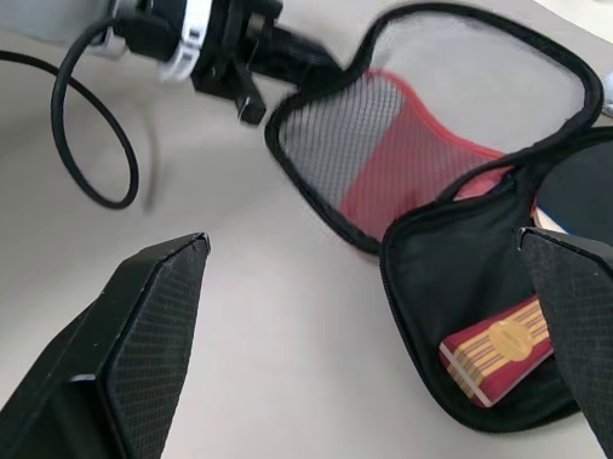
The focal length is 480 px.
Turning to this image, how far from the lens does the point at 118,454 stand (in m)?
0.067

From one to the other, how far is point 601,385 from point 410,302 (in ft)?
0.565

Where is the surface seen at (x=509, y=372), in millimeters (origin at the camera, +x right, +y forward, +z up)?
(88, 207, -62)

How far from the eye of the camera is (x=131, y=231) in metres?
0.280

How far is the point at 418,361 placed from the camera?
231 mm

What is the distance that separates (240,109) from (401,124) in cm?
13.1

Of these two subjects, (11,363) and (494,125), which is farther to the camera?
(494,125)

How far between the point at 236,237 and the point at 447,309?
0.123 meters

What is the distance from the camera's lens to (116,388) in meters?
0.063

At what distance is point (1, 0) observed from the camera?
210mm

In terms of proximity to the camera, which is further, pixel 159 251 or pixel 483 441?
pixel 483 441

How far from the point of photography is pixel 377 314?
250 millimetres

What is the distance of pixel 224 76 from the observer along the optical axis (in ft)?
0.916

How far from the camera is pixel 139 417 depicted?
6.9cm

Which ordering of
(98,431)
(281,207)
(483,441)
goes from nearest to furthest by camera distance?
(98,431), (483,441), (281,207)

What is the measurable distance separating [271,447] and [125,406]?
0.163m

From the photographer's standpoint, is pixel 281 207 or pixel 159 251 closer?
pixel 159 251

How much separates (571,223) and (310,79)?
18.6 centimetres

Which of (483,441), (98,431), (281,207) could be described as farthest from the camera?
(281,207)

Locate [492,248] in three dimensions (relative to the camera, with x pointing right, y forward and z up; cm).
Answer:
(10.4, 26.7, -1.1)

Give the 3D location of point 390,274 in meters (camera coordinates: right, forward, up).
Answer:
(0.045, 0.255, -0.024)

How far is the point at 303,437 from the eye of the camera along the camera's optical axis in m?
0.213

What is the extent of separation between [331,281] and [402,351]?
52mm
